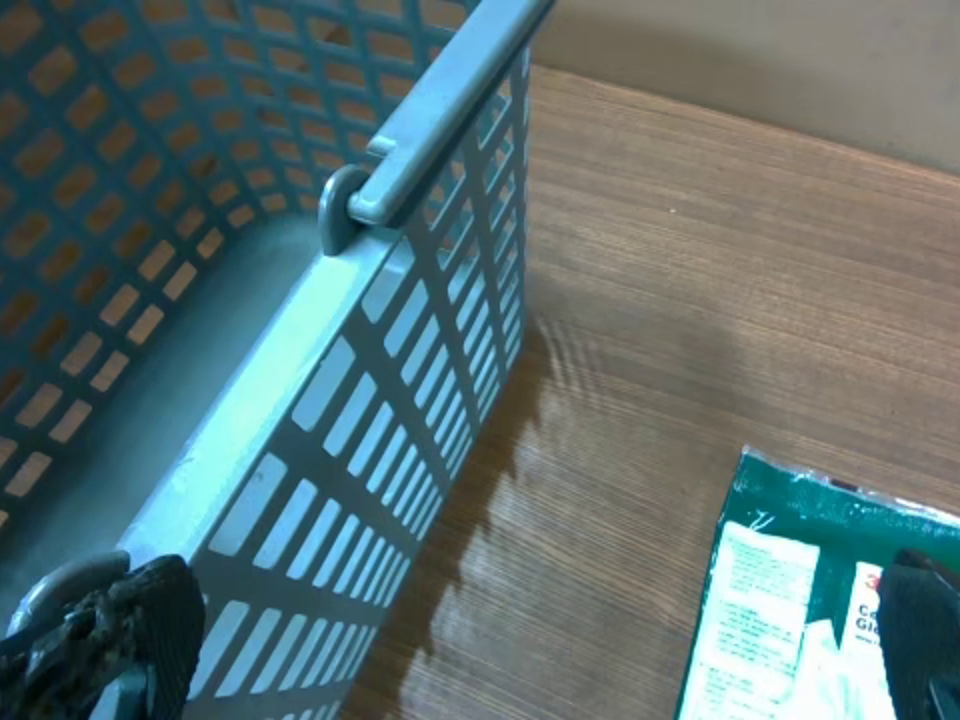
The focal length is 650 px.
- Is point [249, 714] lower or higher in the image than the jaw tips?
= lower
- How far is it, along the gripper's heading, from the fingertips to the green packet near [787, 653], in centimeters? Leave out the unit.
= 16.1
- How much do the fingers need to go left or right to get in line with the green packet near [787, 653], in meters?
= 0.126 to the right
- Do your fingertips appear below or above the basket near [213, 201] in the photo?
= below
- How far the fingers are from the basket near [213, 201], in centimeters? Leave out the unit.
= 43.9
